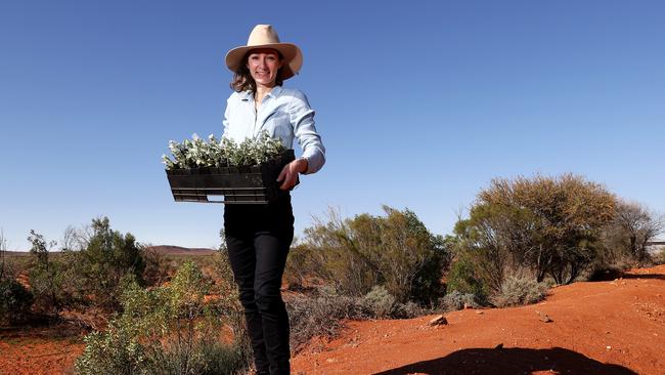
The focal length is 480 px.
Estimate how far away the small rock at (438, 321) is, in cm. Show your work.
Edge pixels: (428, 323), (448, 321)
Physical span ~ 25.4 cm
Span in pixels = sqrt((448 - 428)**2 + (323 - 321)**2) = 20 px
Distance = focal length * physical span / span in pixels = 480 * 25.4 / 20 = 609.6 cm
